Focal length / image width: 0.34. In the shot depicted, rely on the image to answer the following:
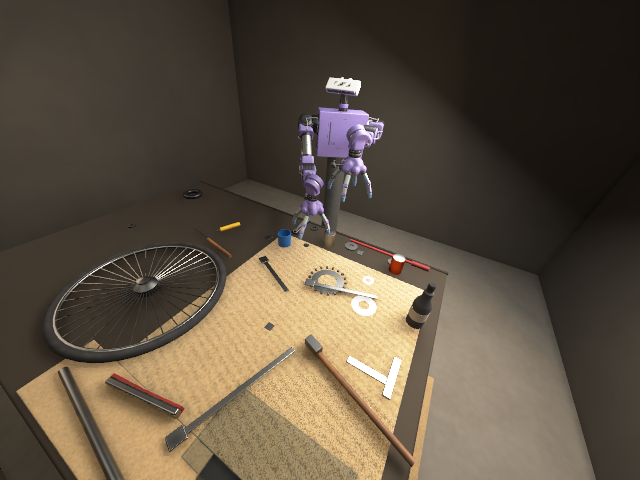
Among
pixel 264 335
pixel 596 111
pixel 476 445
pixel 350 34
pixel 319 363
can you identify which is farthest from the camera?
pixel 350 34

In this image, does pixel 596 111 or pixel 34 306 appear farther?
pixel 596 111

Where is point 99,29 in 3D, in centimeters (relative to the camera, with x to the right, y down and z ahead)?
(-184.4, -176.0, 199.1)

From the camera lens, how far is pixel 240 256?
53.73 inches

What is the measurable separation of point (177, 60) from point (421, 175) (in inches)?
115.71

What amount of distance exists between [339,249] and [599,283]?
1938 mm

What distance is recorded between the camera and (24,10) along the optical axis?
1.653 m

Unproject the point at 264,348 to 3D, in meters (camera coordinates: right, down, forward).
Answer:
(-0.216, 0.423, 0.929)

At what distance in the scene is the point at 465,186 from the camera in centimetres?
251.9

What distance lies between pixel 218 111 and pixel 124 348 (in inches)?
126.07

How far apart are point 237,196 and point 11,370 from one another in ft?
4.759

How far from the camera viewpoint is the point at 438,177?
8.550 feet

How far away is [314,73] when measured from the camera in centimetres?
272.7

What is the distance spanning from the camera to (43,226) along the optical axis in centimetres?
210.7

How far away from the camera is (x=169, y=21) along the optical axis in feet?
7.824

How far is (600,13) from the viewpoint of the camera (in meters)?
1.620

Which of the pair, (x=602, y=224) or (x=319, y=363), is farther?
(x=602, y=224)

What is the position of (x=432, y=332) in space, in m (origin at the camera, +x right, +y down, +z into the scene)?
(0.497, 0.409, 1.053)

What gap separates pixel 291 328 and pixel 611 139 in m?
2.803

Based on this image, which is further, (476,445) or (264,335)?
(476,445)

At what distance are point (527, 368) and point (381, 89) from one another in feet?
9.003

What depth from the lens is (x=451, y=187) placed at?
2.590 m

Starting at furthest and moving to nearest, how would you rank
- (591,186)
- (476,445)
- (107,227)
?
(591,186)
(107,227)
(476,445)
